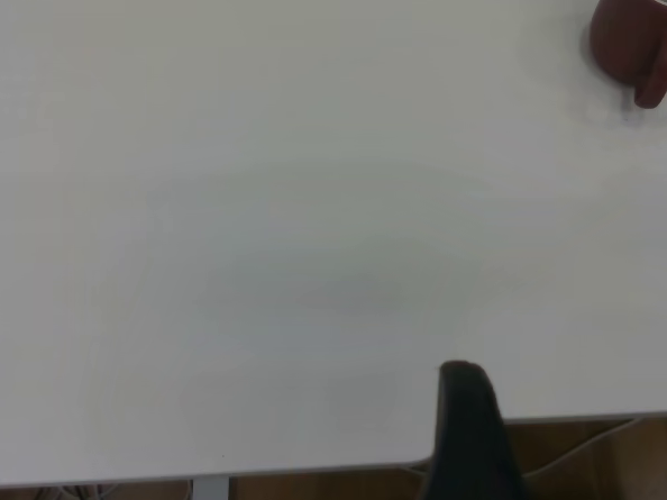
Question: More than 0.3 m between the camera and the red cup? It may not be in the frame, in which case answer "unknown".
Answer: yes

